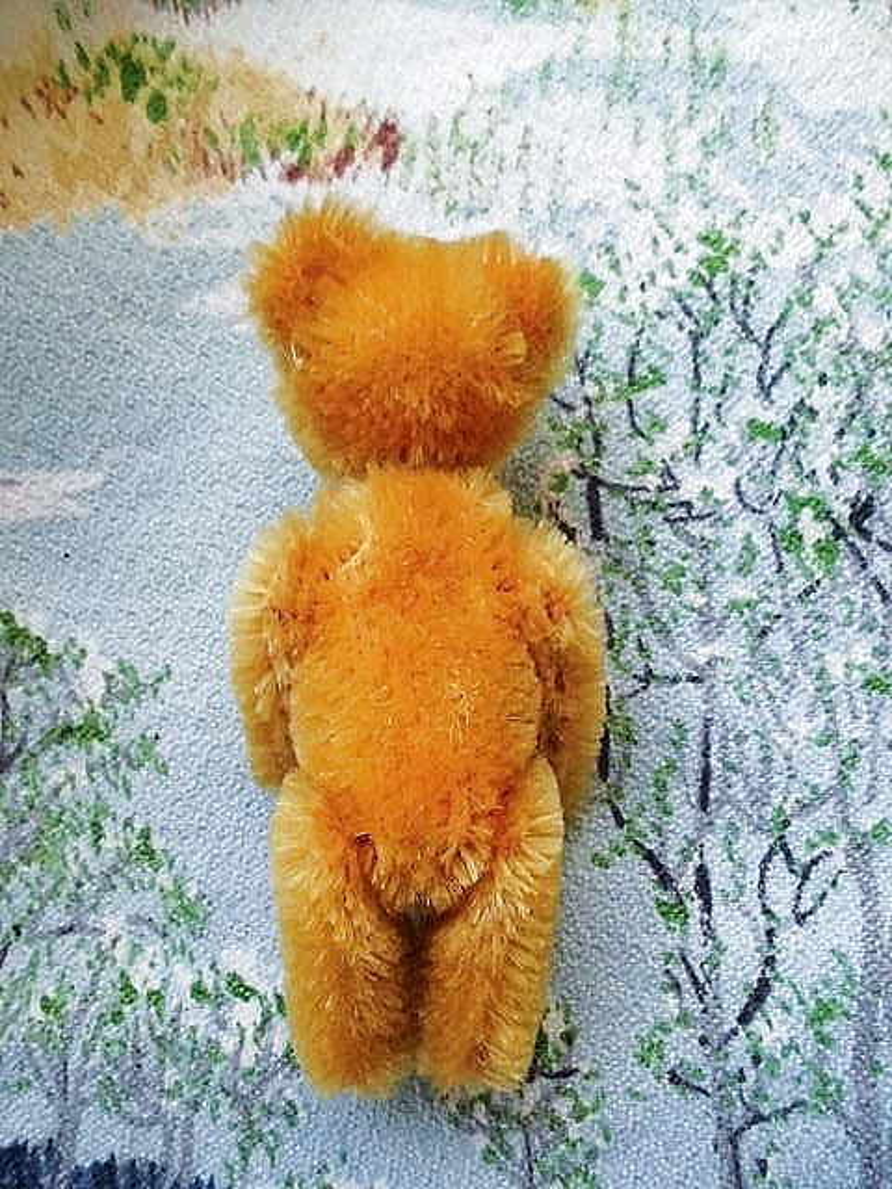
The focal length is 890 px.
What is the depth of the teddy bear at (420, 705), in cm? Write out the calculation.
Opposite edges: (375, 222), (375, 1094)
Physical size: about 9.6 cm
Size in the image = 1094 - 222 = 872 px
Distance from the camera = focal length * physical size / size in the image = 890 * 9.6 / 872 = 9.8 cm
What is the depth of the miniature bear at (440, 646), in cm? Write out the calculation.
Opposite edges: (379, 223), (379, 1091)
Physical size: about 9.5 cm
Size in the image = 1091 - 223 = 868 px
Distance from the camera = focal length * physical size / size in the image = 890 * 9.5 / 868 = 9.7 cm
